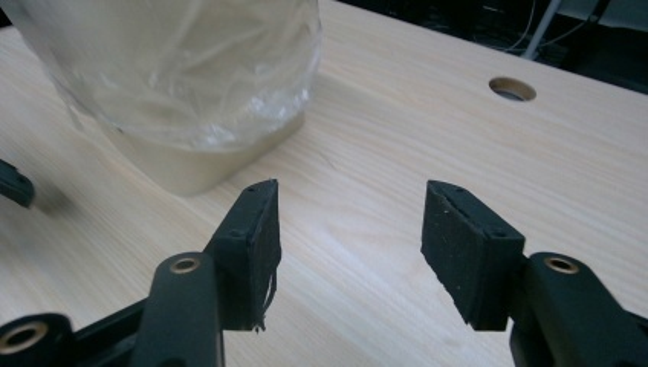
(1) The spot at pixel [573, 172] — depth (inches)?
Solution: ~10.8 inches.
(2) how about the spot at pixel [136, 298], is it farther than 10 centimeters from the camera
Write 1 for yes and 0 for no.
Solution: 1
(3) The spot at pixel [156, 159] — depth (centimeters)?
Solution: ~21.5 centimeters.
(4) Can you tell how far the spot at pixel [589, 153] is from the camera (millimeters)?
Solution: ~290 millimeters.
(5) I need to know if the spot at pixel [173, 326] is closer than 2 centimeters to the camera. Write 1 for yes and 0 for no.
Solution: 0
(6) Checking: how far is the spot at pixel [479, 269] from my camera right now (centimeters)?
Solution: ~7.2 centimeters.
